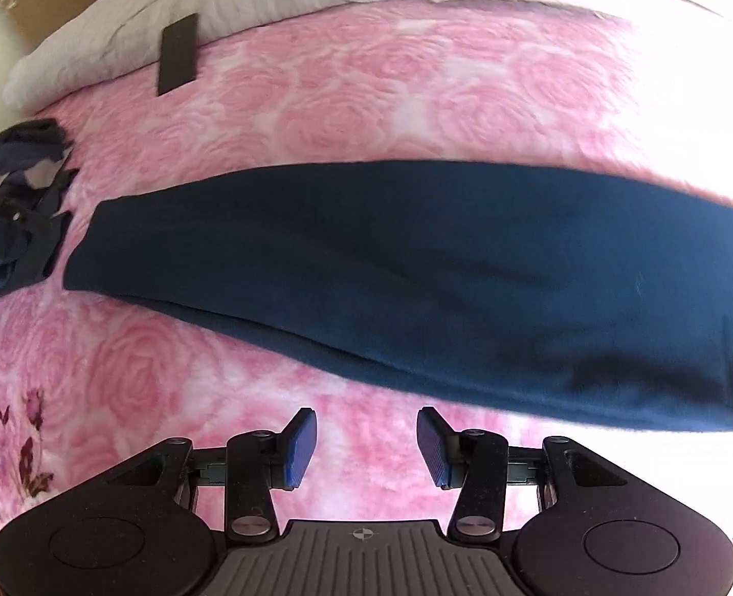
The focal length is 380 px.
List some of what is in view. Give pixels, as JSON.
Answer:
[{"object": "white striped bedding", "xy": [123, 31]}, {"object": "long navy-blue soft-knit garment", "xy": [415, 287]}]

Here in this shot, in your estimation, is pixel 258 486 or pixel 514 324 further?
pixel 514 324

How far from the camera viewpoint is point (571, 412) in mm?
196

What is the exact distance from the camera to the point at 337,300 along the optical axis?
0.239 meters

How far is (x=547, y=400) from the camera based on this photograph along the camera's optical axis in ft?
0.650

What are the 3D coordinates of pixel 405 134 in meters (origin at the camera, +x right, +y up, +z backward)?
(0.035, 0.147, -0.322)

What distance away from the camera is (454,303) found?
233mm

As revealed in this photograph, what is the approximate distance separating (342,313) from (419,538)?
0.609 ft

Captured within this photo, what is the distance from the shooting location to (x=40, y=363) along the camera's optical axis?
0.275m

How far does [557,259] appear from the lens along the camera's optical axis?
0.238 m

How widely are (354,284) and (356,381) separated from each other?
61 mm

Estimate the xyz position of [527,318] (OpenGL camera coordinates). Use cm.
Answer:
(9.9, -1.2, -22.3)

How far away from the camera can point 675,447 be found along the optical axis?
0.568 ft

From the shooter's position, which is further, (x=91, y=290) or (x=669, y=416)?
(x=91, y=290)

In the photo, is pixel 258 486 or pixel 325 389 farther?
pixel 325 389

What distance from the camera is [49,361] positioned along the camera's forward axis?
0.274 meters

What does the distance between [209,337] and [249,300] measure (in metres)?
0.041

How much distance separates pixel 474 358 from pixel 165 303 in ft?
0.729
